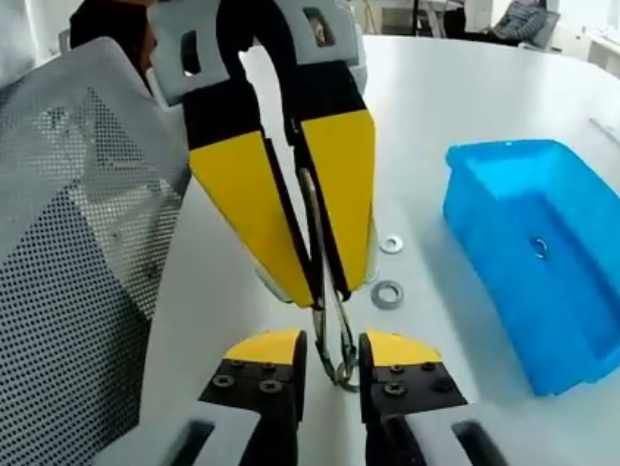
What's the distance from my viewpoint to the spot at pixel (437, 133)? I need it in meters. Roughly 0.295 meters.
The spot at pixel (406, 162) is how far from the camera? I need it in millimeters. About 261 millimeters from the camera.
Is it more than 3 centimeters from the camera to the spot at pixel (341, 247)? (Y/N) Y
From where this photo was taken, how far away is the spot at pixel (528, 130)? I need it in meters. Looks like 0.297 meters.
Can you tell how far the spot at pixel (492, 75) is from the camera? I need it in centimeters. It's about 43.3 centimeters away.
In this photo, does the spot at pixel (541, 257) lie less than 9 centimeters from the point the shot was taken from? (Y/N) N
